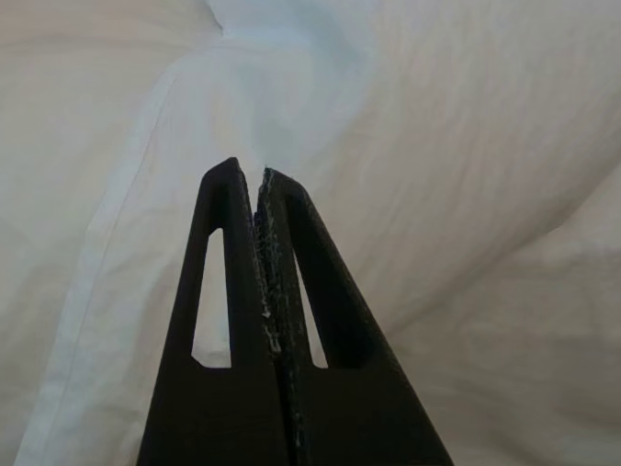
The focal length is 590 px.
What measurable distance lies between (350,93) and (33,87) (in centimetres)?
17.3

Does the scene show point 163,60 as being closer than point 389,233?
No

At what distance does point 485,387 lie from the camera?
0.418m

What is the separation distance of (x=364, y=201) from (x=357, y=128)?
34 mm

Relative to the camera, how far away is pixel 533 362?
1.331 feet

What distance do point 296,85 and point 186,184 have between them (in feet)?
0.251

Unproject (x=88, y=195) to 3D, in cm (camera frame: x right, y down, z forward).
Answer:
(-10.9, -1.8, 27.9)

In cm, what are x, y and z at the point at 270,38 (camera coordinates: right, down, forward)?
(-2.4, -11.2, 34.2)

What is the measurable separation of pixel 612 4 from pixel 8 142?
328 millimetres

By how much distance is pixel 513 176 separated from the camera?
0.309m

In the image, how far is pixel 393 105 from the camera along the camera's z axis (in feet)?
0.941

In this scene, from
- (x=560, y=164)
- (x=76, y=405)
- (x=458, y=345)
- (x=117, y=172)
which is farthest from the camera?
(x=458, y=345)

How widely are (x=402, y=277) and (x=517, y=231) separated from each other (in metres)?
0.072

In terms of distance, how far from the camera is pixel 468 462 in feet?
1.572

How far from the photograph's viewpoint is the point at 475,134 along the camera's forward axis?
30.1 centimetres

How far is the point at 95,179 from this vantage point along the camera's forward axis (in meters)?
0.283

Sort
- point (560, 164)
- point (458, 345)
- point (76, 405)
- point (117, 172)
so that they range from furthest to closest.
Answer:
point (458, 345) > point (560, 164) > point (117, 172) > point (76, 405)

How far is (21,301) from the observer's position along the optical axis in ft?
0.880

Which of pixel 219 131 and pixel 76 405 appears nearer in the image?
pixel 76 405

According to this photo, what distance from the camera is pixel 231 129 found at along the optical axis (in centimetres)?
29.9

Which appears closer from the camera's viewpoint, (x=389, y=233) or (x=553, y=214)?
(x=389, y=233)

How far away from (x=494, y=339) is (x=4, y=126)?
313mm

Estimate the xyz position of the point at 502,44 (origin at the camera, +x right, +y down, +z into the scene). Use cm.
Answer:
(9.5, -9.4, 31.4)
